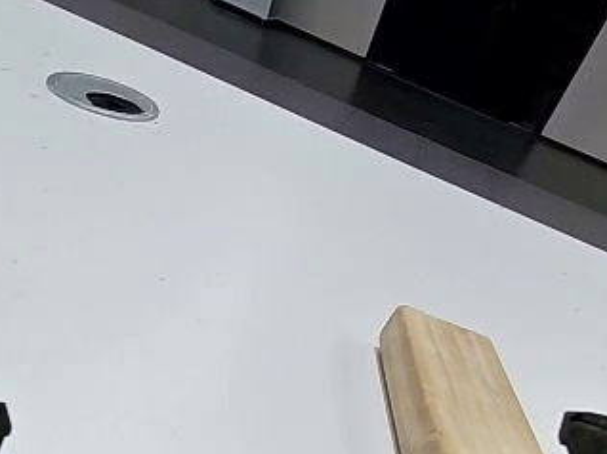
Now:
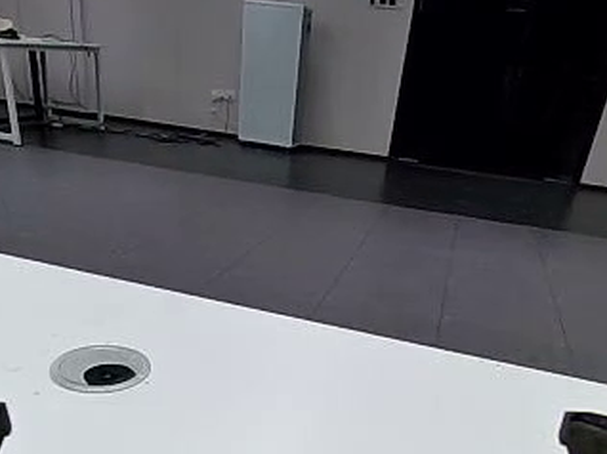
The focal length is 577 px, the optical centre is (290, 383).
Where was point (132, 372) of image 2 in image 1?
[139, 109]
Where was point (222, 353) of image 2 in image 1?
[234, 124]
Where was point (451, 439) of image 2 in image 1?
[460, 248]
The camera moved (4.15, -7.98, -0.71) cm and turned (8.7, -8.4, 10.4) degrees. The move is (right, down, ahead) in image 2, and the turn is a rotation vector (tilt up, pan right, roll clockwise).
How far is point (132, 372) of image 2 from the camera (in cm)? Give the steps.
In image 1: (139, 109)
Lens distortion: small
Corrected for the turn = (139, 109) rotated by (-8.7, 8.4, -10.4) degrees = (197, 237)
Parallax in y = 237 - 372 = -135 px
Pixels from centre = 237 - 383 = -146 px
Depth = (focal length * move down - pixels from centre * move ahead) / parallax = (577 * (-7.98) - (-146) * (-0.71)) / (-135) = (-4604.46 - 103.66) / (-135) = -4708.12 / (-135) = 34.9 cm
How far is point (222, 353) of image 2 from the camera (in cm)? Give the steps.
In image 1: (234, 124)
Lens distortion: small
Corrected for the turn = (234, 124) rotated by (-8.7, 8.4, -10.4) degrees = (284, 230)
Parallax in y = 230 - 353 = -123 px
Pixels from centre = 230 - 383 = -153 px
Depth = (focal length * move down - pixels from centre * move ahead) / parallax = (577 * (-7.98) - (-153) * (-0.71)) / (-123) = (-4604.46 - 108.63) / (-123) = -4713.09 / (-123) = 38.3 cm
